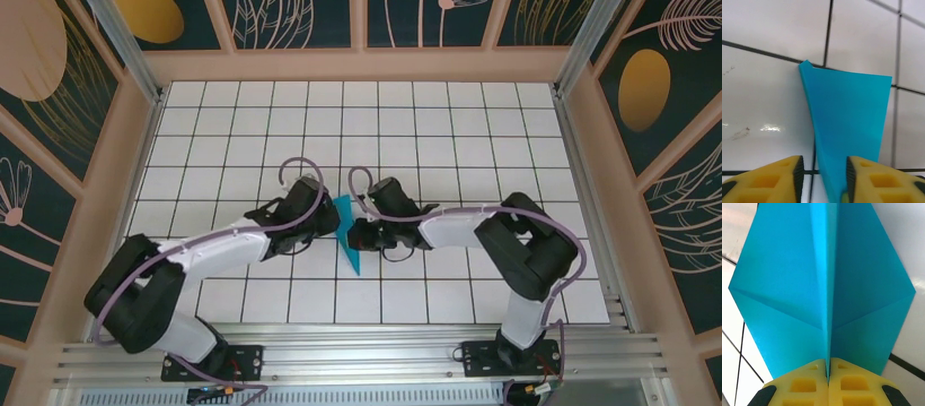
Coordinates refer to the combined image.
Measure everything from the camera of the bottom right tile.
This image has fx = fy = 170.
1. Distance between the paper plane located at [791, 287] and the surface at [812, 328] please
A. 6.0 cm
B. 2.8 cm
B
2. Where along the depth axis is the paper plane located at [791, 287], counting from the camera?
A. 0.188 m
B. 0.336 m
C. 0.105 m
C
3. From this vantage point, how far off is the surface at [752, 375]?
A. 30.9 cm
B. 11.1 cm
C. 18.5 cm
C
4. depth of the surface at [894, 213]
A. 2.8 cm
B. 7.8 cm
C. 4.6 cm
B
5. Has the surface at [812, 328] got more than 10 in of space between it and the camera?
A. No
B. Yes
A
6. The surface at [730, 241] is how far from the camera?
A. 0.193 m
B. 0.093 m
A
